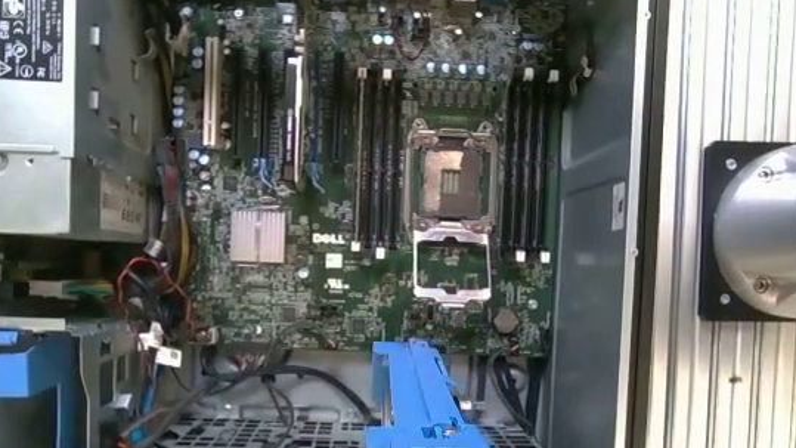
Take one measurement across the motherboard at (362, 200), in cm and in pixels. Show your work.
Actual size ≈ 28.8 cm
Endpoints: (357, 348), (369, 2)
Size in the image = √((369 - 357)² + (348 - 2)²) = 346 px
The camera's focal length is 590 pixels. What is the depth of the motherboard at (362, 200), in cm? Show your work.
Distance = focal length × actual size / size in the image = 590 × 28.8 / 346 = 49.1 cm
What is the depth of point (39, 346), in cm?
36.3
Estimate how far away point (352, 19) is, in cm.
48.3
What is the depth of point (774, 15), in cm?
52.4
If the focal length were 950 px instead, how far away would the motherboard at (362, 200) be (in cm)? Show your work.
Distance = focal length × actual size / size in the image = 950 × 28.8 / 346 = 79.1 cm
